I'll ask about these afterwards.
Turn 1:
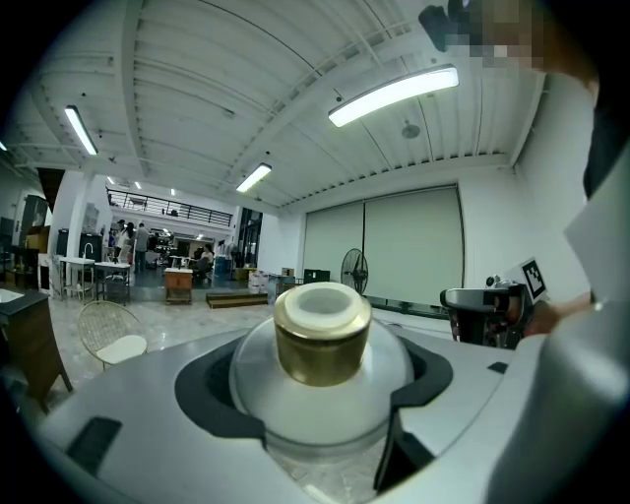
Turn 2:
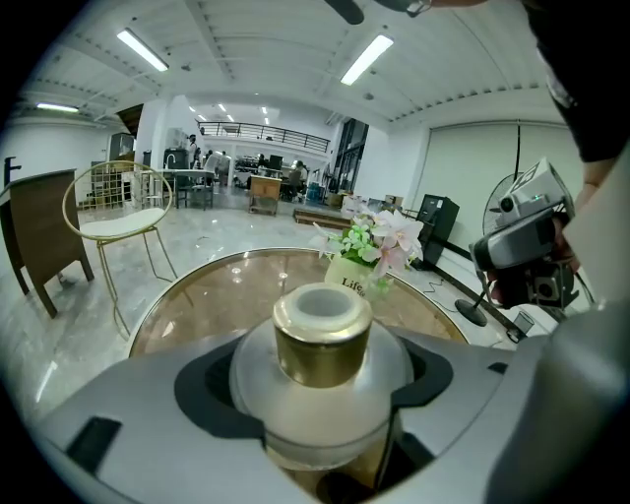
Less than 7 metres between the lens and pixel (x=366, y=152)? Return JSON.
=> {"answer": true}
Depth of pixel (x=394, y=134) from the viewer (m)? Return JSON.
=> {"answer_m": 2.91}
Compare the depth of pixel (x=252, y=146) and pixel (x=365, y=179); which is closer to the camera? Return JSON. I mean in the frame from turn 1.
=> {"answer": "pixel (x=252, y=146)"}
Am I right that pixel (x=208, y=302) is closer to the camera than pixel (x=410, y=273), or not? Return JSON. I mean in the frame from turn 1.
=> {"answer": false}
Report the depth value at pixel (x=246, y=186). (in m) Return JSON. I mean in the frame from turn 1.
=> {"answer_m": 2.67}
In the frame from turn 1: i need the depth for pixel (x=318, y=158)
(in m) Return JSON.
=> {"answer_m": 2.29}
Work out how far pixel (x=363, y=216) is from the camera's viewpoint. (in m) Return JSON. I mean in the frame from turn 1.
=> {"answer_m": 3.09}
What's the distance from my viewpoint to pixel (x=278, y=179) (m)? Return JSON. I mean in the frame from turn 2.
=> {"answer_m": 2.81}
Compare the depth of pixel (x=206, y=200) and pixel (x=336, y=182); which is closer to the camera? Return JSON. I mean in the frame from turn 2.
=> {"answer": "pixel (x=206, y=200)"}
